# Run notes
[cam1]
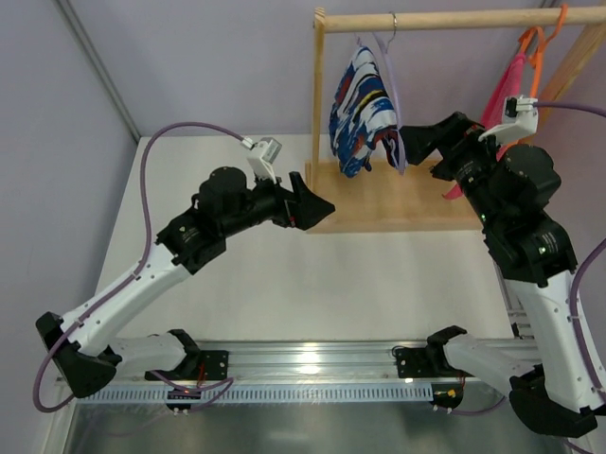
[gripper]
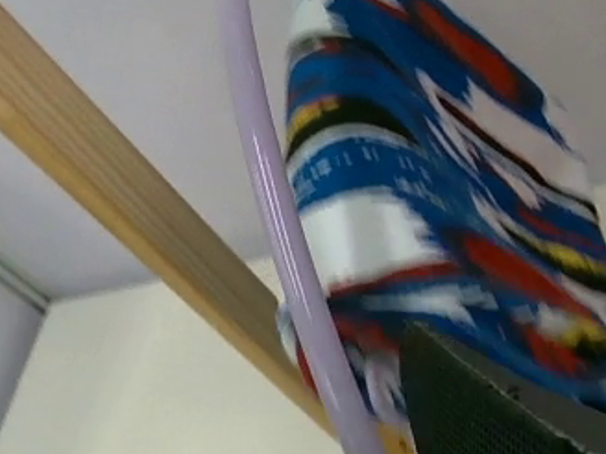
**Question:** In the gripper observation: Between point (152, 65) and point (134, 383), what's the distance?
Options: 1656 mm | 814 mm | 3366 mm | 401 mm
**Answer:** 401 mm

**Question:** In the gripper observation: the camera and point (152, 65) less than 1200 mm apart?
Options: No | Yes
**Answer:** Yes

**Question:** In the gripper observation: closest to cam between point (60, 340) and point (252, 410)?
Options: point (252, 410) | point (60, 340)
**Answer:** point (252, 410)

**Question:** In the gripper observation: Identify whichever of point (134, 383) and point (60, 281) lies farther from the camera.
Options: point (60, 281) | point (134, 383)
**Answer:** point (60, 281)

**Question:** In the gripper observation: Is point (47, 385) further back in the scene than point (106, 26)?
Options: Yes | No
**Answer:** Yes

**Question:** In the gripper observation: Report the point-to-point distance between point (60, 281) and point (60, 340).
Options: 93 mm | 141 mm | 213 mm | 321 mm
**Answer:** 93 mm

